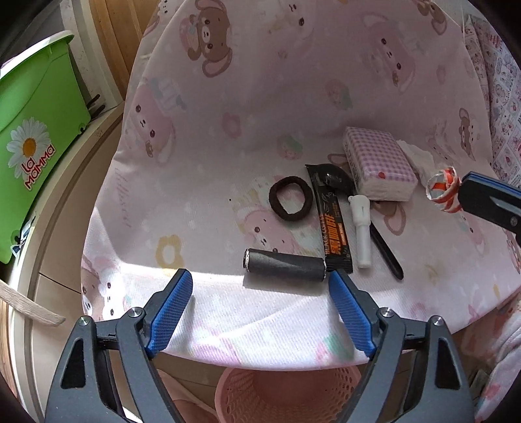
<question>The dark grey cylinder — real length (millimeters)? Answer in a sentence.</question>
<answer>My estimate is 52 millimetres.</answer>
